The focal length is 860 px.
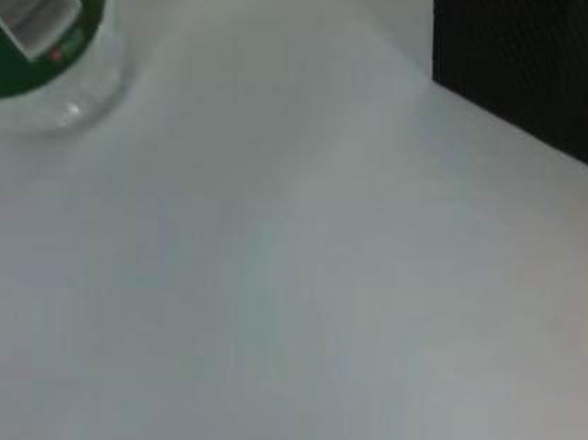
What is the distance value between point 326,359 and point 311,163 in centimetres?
5.8

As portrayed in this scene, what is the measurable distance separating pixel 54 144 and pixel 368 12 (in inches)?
4.07

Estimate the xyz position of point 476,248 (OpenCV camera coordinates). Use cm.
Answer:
(4.9, 0.8, 23.2)

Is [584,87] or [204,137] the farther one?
[204,137]

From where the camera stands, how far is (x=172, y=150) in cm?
25.8

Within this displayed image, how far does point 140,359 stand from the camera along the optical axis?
0.234 m

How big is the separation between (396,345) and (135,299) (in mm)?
74

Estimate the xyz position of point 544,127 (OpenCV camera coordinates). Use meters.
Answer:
(0.067, -0.025, 0.234)

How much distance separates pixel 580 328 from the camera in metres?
0.220

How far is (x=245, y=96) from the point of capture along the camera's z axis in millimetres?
261

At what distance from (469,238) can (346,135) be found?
1.84 inches

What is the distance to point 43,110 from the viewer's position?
24.7 cm

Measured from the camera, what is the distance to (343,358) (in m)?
0.226

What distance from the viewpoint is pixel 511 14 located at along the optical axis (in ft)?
0.674

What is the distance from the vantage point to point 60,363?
23.7cm

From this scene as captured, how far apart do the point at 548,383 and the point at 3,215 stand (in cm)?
16.2

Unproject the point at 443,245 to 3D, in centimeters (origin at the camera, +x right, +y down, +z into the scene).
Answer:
(4.0, 0.7, 23.4)

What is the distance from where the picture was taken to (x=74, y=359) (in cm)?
23.7

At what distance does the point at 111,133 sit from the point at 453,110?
0.102 metres
